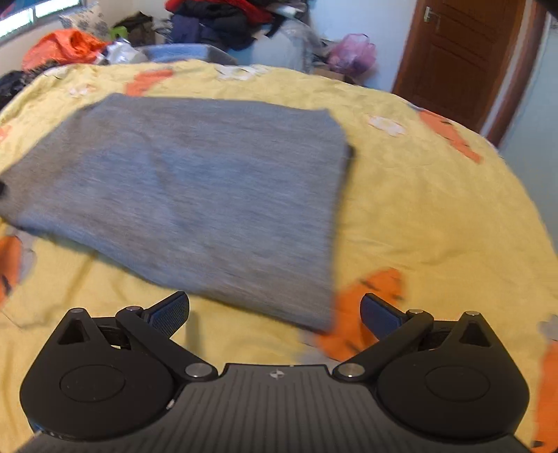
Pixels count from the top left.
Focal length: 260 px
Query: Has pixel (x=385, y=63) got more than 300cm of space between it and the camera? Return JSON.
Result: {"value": false}
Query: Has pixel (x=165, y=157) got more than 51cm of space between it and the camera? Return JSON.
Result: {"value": false}
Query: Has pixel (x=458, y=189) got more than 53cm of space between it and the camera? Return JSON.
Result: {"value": false}
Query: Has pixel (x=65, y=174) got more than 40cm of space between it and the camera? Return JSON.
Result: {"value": false}
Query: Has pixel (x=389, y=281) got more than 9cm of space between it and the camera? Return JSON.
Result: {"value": true}
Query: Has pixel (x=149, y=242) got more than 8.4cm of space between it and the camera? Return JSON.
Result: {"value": true}
